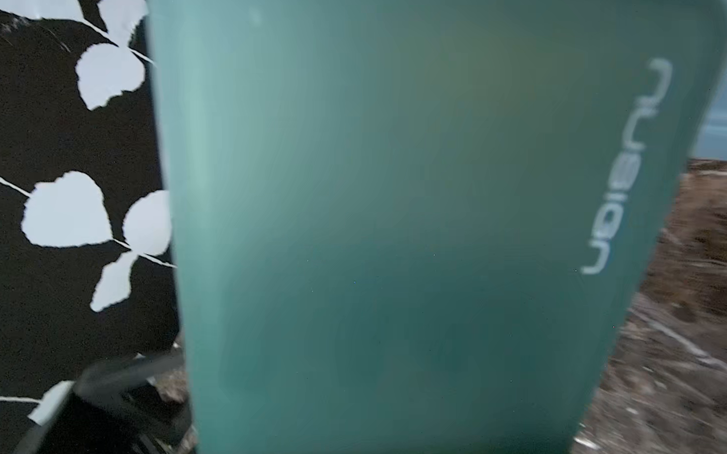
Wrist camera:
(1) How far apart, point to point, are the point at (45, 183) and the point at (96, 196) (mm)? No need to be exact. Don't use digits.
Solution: fifty-two millimetres
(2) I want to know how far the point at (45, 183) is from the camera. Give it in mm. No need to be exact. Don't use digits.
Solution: four hundred twenty-one millimetres
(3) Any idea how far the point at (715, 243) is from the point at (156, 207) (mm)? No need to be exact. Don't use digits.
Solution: six hundred sixty-nine millimetres
